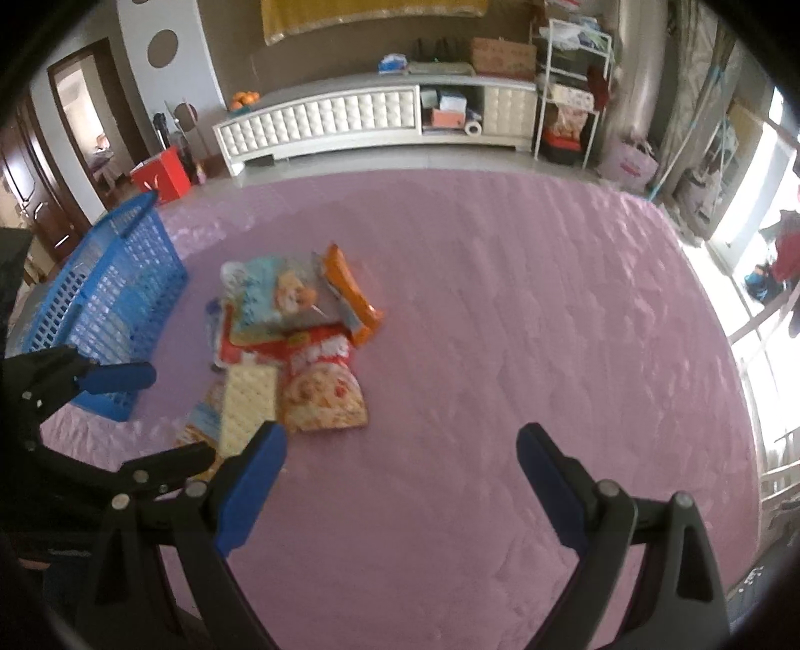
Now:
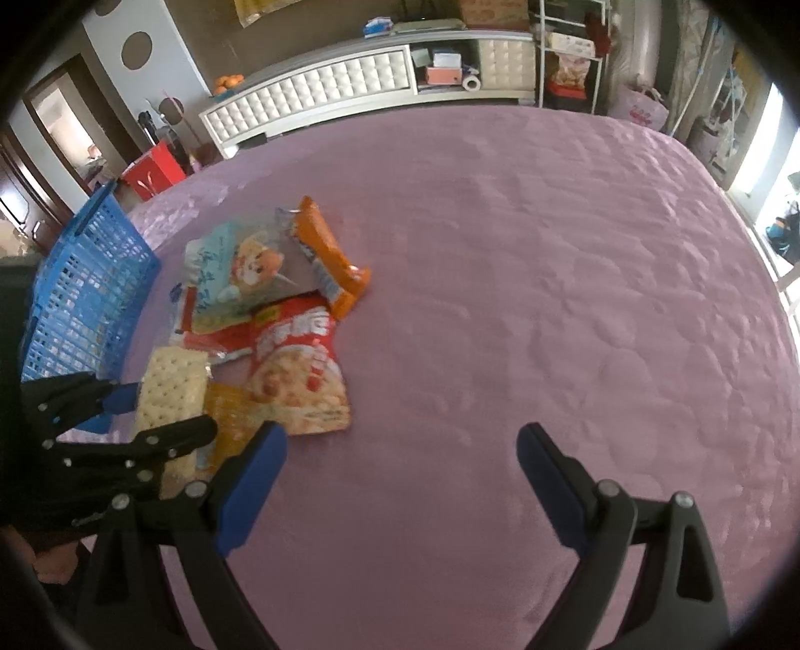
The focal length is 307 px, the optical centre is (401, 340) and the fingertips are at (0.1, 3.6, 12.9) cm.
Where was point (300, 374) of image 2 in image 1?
[330, 385]
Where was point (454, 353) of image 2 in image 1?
[446, 378]
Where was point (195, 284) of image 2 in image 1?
[232, 302]
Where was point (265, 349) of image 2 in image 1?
[299, 364]
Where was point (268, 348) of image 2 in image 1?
[302, 364]
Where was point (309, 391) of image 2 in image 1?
[337, 397]
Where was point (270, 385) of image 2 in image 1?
[306, 392]
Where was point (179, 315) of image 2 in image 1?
[220, 327]
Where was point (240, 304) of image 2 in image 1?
[278, 326]
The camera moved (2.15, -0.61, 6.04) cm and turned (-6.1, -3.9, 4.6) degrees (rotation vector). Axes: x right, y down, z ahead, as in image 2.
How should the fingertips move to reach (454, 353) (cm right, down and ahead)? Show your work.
Match in image 1: (446, 378)
Lens distortion: too large to triangulate
Estimated depth ≈ 16.7 cm
Right of the camera = (x − centre x) × depth ÷ focal length = (454 − 401) × 16.7 ÷ 307 = 2.9 cm
Down from the camera = (y − centre y) × depth ÷ focal length = (353 − 340) × 16.7 ÷ 307 = 0.7 cm
Offset = (right, down, depth) − fingertips = (2.9, 0.7, 16.7) − (0.1, 3.6, 12.9) = (2.8, -2.9, 3.8) cm
If I closed now, would that point be between the fingertips? no
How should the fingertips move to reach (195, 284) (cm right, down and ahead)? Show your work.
Match in image 1: (232, 302)
Lens distortion: too large to triangulate
Estimated depth ≈ 21.2 cm
Right of the camera ≈ -17.3 cm
Down from the camera ≈ -4.7 cm
Offset = (right, down, depth) − fingertips = (-17.3, -4.7, 21.2) − (0.1, 3.6, 12.9) = (-17.4, -8.3, 8.3) cm
If I closed now, would that point be between the fingertips? no
